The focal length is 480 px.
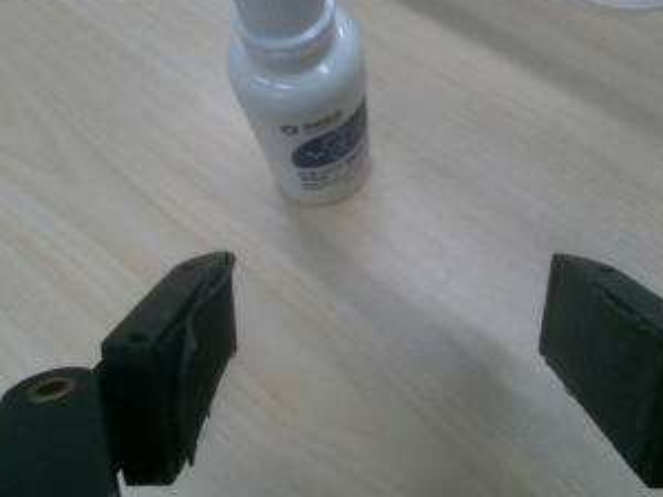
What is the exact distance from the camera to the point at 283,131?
0.353 feet

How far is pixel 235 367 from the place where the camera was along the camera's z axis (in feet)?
0.448

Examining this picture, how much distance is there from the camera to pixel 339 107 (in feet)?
0.342

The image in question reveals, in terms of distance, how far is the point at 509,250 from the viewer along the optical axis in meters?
0.137

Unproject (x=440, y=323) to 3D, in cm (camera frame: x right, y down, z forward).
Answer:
(3.1, 2.1, 13.3)

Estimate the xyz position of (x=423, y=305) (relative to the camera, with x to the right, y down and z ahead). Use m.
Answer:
(0.026, 0.016, 0.135)

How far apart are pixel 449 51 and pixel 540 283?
0.082 m

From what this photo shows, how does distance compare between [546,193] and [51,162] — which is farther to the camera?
[51,162]

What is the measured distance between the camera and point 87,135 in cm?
16.5

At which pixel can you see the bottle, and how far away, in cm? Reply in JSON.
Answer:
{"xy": [306, 93], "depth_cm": 9.9}

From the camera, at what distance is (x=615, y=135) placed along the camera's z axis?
0.144 m

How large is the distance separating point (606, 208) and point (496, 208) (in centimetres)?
3.2

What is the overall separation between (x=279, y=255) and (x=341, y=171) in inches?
1.30

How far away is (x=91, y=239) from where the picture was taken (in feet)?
0.502

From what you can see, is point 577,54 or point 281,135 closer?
point 281,135

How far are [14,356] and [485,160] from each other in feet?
0.504

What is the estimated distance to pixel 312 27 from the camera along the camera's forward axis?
9.1 cm

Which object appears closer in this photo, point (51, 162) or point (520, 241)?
point (520, 241)
